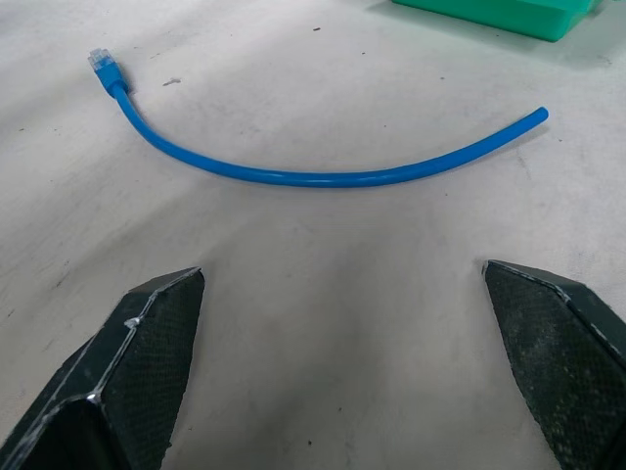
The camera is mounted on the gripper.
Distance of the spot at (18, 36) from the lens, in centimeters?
roughly 24.5 cm
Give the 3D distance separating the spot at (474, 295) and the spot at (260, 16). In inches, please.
roughly 7.7 in
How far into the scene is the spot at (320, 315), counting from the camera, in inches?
roughly 3.9 in
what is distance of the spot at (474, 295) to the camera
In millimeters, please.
roughly 100 mm
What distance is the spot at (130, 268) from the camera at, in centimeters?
roughly 11.5 cm
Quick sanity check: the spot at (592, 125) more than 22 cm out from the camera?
no
